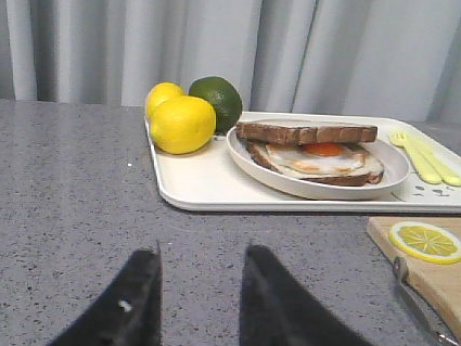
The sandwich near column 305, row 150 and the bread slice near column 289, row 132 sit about 40 millimetres from each other.
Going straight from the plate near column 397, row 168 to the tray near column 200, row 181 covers 218 millimetres.
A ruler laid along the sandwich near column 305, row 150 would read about 144 millimetres.
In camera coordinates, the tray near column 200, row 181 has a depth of 541 millimetres.
